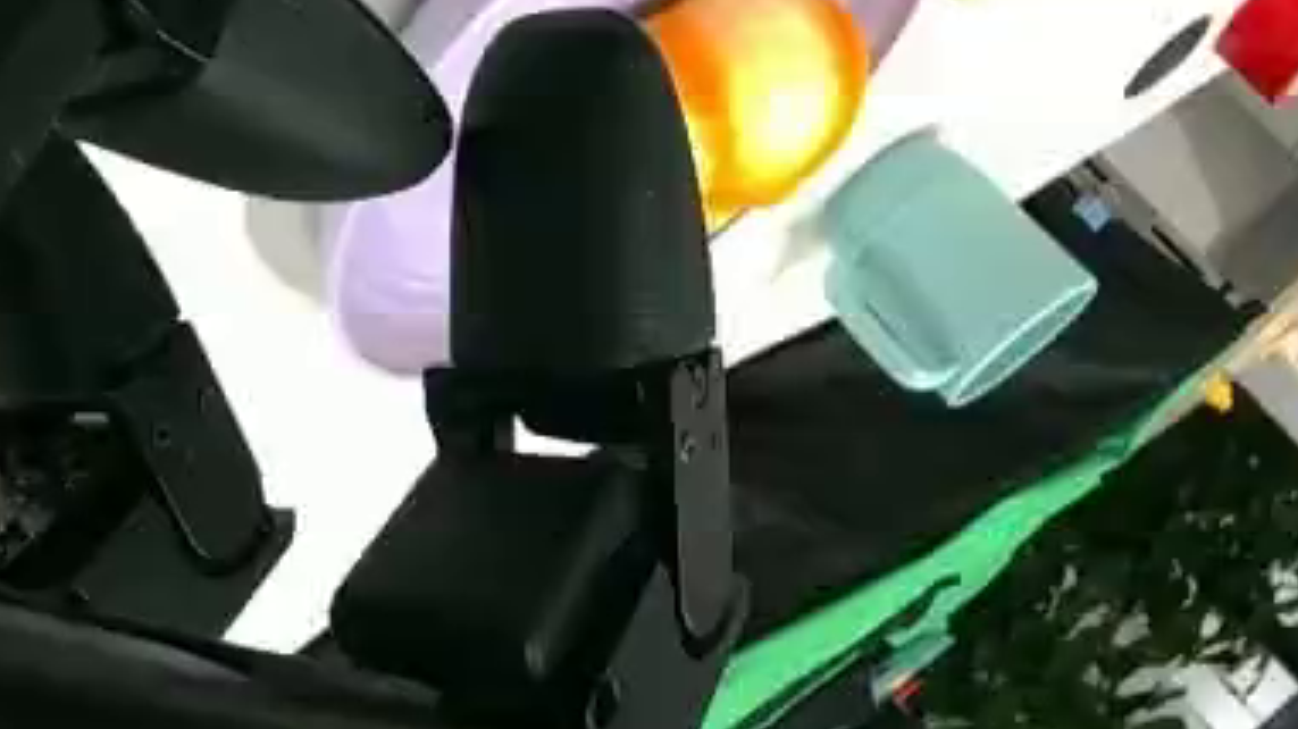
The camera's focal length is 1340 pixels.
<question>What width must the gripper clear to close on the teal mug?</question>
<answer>Roughly 4.3 in.</answer>
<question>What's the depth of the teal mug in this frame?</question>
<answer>Roughly 21.0 in.</answer>
